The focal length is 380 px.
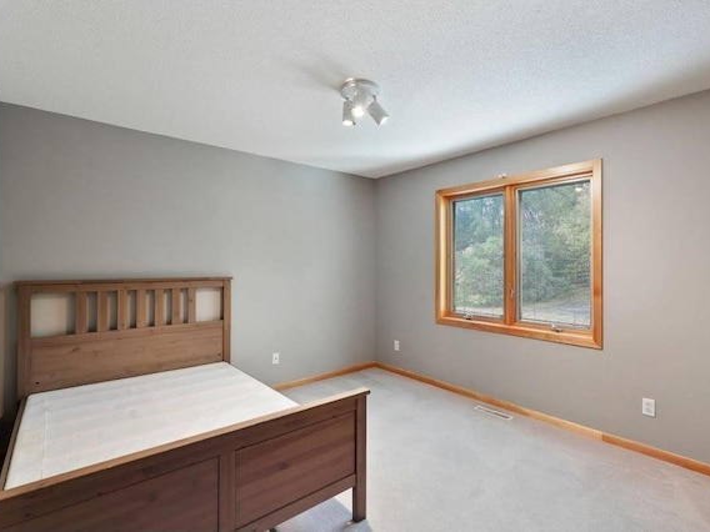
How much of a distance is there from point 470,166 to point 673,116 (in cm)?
157

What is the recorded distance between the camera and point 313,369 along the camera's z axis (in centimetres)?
418

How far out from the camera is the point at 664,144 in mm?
2468

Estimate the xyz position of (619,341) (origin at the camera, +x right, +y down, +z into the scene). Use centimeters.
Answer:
(191, 54, 268)

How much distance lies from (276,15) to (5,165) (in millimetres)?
2246

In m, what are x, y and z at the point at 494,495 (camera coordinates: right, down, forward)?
(0.79, 1.30, 2.12)

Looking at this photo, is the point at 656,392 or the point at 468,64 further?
the point at 656,392

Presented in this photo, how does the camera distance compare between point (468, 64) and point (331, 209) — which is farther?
point (331, 209)

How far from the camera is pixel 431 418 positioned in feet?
10.4

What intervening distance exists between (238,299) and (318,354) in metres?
1.13

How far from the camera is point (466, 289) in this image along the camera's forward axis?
3.91m

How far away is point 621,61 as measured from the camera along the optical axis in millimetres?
1983

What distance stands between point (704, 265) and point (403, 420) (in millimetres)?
2352

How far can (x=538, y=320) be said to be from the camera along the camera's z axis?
10.7 feet

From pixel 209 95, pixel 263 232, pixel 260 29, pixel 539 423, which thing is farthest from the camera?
pixel 263 232

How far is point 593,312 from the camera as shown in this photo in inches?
112

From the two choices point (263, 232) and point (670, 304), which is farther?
point (263, 232)

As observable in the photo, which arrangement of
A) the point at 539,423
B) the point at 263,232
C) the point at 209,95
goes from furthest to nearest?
the point at 263,232
the point at 539,423
the point at 209,95

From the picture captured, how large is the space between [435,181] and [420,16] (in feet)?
8.00

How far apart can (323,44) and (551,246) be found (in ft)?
7.95

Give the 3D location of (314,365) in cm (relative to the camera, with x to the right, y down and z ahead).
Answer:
(-45, 110, 419)

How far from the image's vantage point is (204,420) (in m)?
2.09

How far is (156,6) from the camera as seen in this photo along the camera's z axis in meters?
1.61
